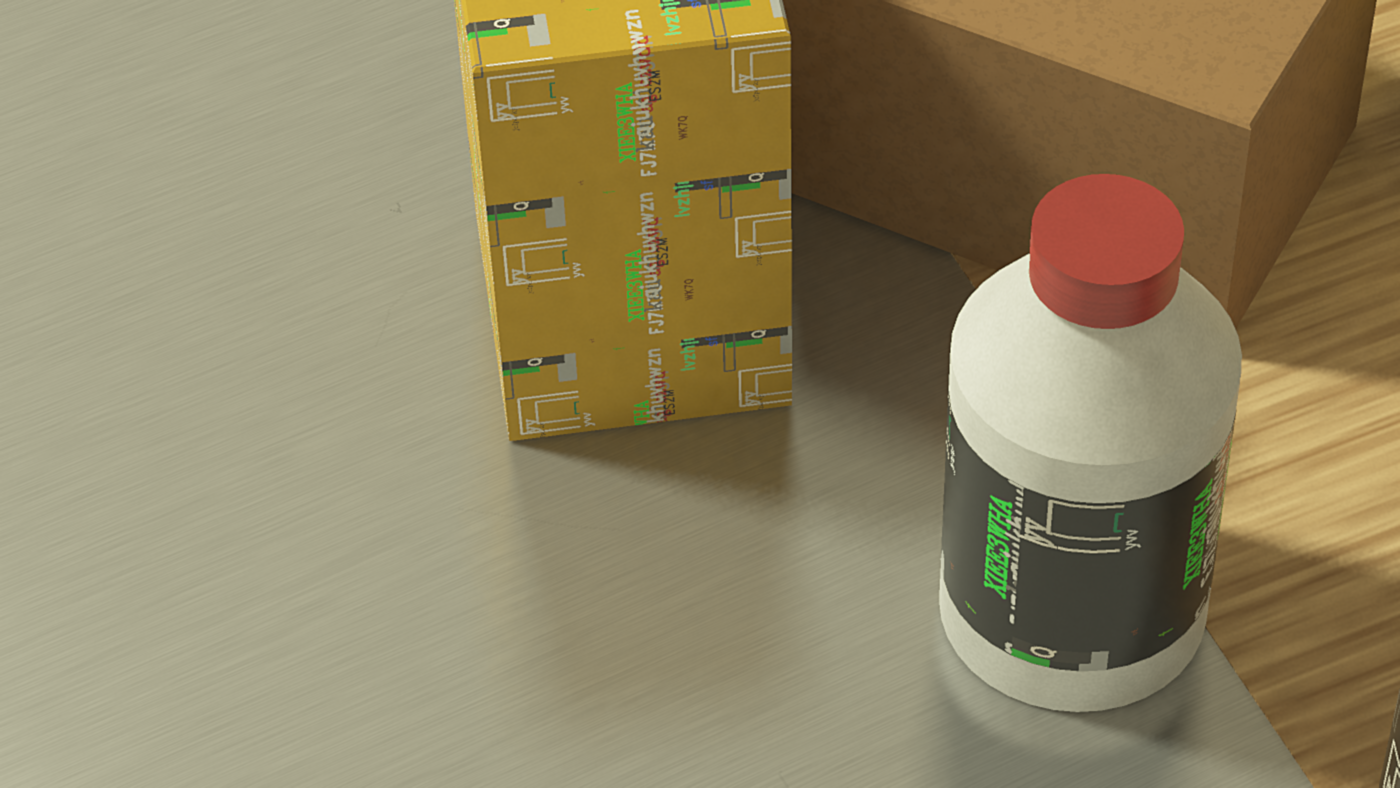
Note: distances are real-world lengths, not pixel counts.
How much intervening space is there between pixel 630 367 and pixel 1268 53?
16.1 cm

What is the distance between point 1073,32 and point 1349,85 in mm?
94

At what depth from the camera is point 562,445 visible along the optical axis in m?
0.831

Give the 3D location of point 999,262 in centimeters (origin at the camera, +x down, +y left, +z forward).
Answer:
(-3.2, -7.2, 85.9)

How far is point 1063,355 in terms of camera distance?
27.94 inches

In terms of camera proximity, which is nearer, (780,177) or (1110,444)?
(1110,444)

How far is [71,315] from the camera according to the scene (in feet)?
2.825

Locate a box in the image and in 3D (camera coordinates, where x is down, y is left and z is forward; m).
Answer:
(632, 206), at (-0.041, 0.015, 0.778)

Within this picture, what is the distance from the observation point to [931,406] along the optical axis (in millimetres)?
836

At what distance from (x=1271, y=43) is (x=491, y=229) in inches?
7.12

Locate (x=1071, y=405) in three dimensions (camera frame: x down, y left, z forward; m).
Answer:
(0.002, -0.074, 0.711)

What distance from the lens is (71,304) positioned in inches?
33.99

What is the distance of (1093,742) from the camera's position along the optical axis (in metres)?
0.773

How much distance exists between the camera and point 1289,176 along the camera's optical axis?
840 millimetres

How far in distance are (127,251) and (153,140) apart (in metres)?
0.038

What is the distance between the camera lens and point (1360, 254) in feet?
2.833

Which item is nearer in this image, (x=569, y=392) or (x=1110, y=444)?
(x=1110, y=444)

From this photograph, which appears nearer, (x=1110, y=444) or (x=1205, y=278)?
(x=1110, y=444)
